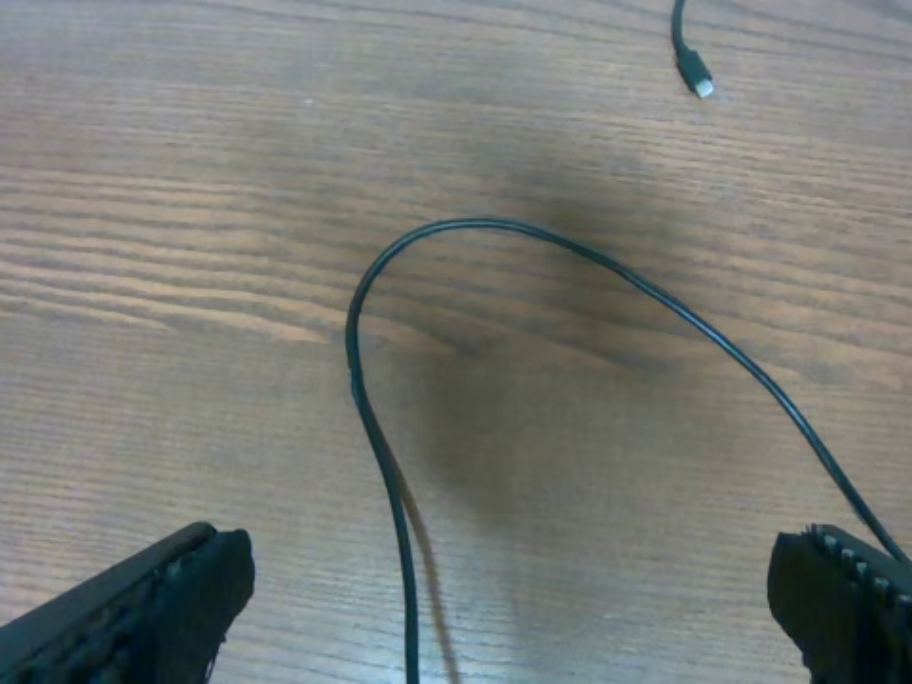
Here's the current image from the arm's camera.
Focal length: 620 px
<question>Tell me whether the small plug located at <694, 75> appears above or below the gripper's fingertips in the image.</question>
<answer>above</answer>
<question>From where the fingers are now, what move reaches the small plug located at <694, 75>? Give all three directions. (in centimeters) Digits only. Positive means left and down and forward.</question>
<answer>-9.7, -5.6, +29.2</answer>
